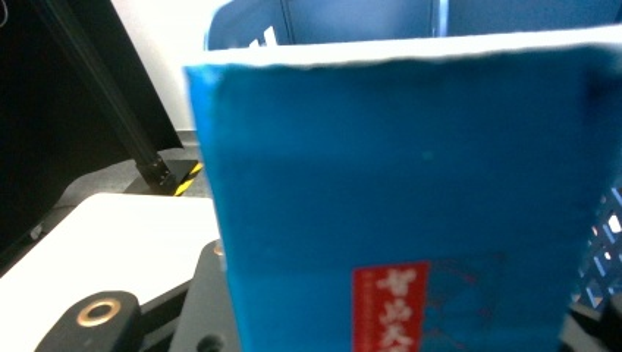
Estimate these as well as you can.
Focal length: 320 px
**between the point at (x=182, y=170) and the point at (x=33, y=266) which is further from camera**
The point at (x=182, y=170).

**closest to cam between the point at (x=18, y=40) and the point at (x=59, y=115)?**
The point at (x=18, y=40).

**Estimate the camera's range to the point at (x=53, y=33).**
Approx. 1.120 metres.

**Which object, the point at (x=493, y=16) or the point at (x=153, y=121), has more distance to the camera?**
The point at (x=153, y=121).

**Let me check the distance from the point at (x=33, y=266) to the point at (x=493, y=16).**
Approx. 0.588 metres.

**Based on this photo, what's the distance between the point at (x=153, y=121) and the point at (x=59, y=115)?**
Approx. 0.362 metres.

